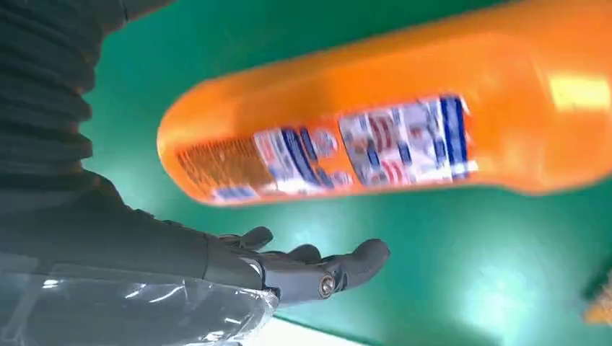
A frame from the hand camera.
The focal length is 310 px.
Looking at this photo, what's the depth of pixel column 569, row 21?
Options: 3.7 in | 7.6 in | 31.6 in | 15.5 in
3.7 in
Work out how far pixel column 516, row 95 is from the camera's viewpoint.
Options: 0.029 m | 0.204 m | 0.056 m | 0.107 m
0.107 m
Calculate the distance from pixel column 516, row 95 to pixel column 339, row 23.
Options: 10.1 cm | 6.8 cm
10.1 cm
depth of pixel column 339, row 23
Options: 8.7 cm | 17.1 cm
17.1 cm
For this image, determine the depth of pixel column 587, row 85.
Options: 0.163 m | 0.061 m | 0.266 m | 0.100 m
0.100 m
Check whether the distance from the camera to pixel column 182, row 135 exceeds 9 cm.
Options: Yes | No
Yes
